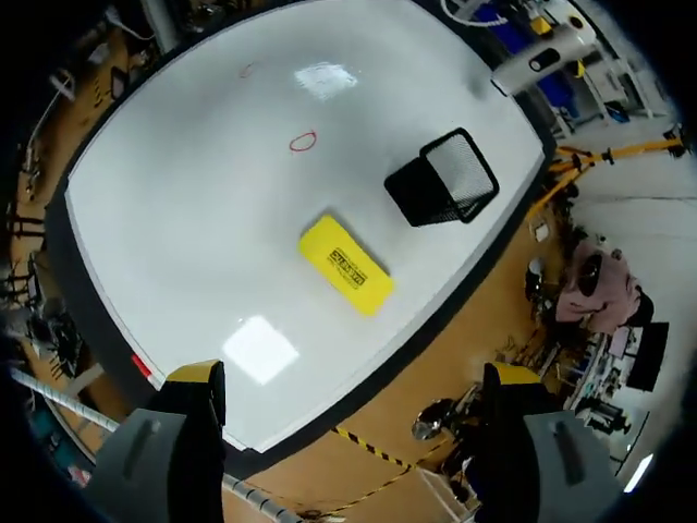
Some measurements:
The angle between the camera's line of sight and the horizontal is 77 deg.
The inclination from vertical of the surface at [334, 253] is 86 deg.
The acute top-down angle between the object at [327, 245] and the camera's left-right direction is 46 deg.
